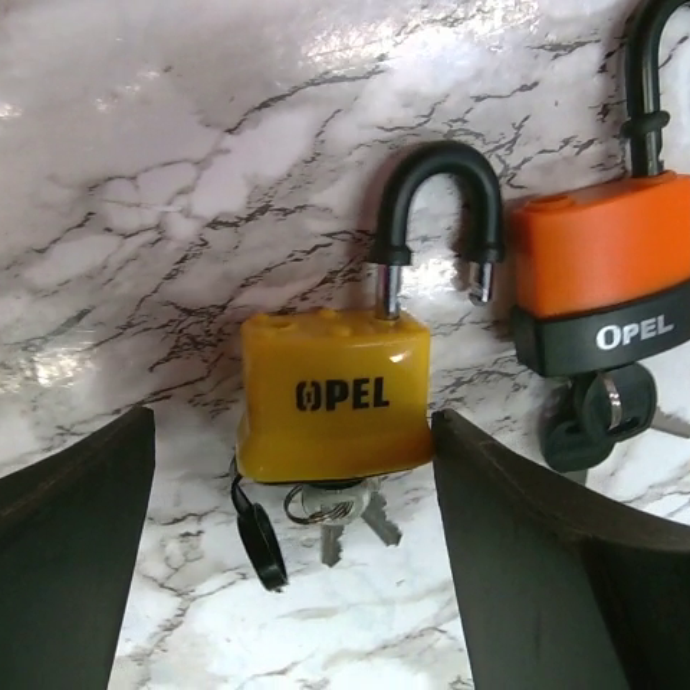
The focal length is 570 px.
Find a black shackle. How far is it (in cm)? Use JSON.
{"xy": [453, 158], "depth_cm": 13.0}
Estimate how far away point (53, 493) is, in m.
0.09
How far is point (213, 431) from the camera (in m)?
0.16
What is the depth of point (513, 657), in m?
0.09
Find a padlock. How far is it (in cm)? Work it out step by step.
Position in the image: (335, 380)
Edges: (303, 482), (426, 146)
Size in pixels = √((426 - 303)² + (482 - 146)²) = 358 px
True size ≈ 8.3 cm
Distance = focal length × true size / size in pixels = 570 × 8.3 / 358 = 13.2 cm
